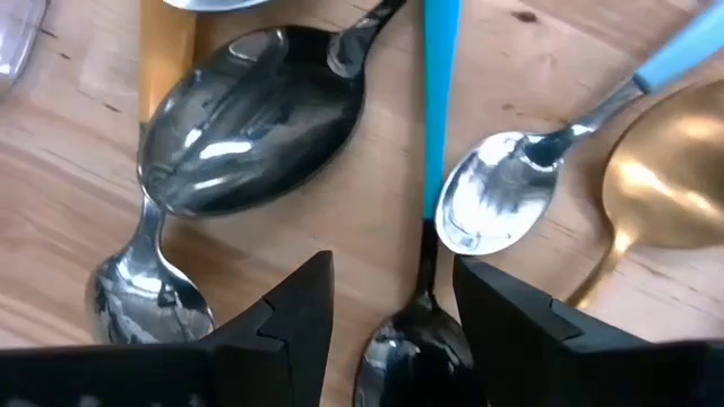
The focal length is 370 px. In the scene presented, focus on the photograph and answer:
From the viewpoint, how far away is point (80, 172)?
4.49 inches

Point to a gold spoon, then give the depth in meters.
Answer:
[668, 180], 0.103 meters

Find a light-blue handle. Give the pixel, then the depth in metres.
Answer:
(683, 53), 0.101 metres

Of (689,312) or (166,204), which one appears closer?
(166,204)

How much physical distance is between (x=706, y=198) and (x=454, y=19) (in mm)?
88

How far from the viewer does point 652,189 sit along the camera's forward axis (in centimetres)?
10.5

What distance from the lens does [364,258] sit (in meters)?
0.117

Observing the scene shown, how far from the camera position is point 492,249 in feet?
0.368

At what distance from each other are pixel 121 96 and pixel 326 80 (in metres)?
0.065

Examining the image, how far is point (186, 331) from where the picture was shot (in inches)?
4.46

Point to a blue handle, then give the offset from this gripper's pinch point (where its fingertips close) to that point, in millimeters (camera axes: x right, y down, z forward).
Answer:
(434, 170), offset (9, -28, 2)

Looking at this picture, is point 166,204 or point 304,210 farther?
point 304,210

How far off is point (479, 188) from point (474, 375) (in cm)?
5.9

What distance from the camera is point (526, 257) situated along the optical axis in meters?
0.116

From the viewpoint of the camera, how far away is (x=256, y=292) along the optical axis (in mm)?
119

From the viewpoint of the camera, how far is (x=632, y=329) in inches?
4.70

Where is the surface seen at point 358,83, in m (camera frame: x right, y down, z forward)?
(-0.003, -0.033, 0.103)

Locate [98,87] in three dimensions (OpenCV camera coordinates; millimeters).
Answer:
(-82, -35, 110)
